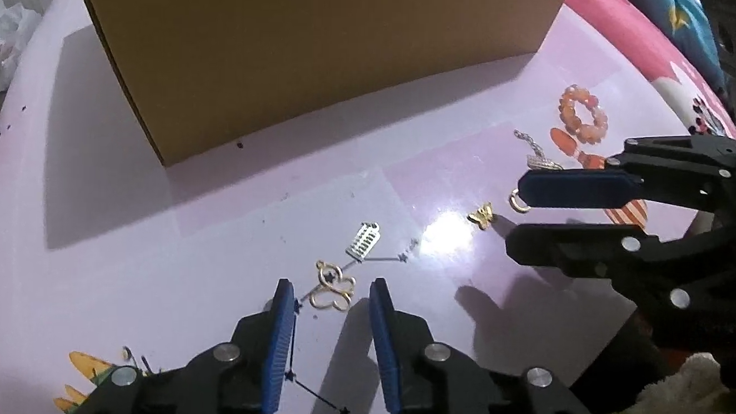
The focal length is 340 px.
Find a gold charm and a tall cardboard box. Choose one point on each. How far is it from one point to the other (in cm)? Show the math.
Gold charm: pixel (331, 279), depth ≈ 13.1 cm
Tall cardboard box: pixel (245, 4), depth ≈ 10.3 cm
Gap in the image plane ≈ 10.5 cm
Depth gap = 13.1 - 10.3 = 2.8 cm
Distance = √(gap in the image plane² + depth gap²) = √(10.5² + 2.8²) = 10.9 cm
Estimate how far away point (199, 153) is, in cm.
15.6
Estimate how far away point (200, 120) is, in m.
0.140
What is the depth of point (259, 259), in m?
0.133
